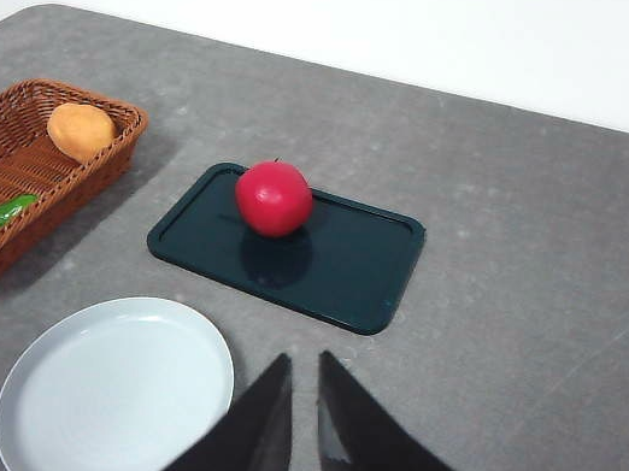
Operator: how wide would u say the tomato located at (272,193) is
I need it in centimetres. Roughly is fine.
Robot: 7 centimetres, roughly.
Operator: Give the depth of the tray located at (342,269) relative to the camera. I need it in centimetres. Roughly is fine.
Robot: Approximately 55 centimetres.
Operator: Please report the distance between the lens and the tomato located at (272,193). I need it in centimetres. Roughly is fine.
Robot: Close to 53 centimetres.
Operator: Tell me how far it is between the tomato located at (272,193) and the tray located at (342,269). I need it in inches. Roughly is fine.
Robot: Around 4 inches, point to point.
